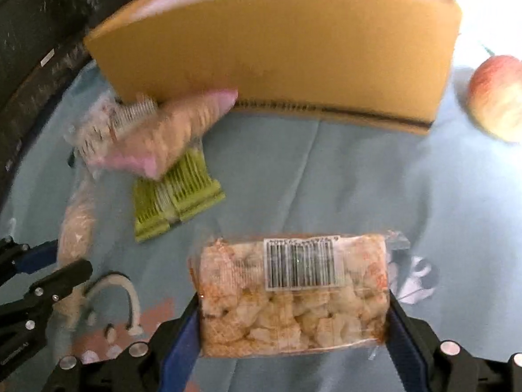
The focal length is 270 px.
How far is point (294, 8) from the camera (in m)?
0.126
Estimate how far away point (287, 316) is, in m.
0.097
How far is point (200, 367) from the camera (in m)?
0.152
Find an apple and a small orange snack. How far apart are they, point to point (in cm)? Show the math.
Apple: at (506, 101), depth ≈ 14.5 cm
Small orange snack: at (292, 295), depth ≈ 9.9 cm
Offset in the image plane ≈ 20.2 cm
Depth offset = 14.5 - 9.9 = 4.6 cm
Straight-line distance = sqrt(offset in the image plane^2 + depth offset^2) = sqrt(20.2^2 + 4.6^2) = 20.7 cm
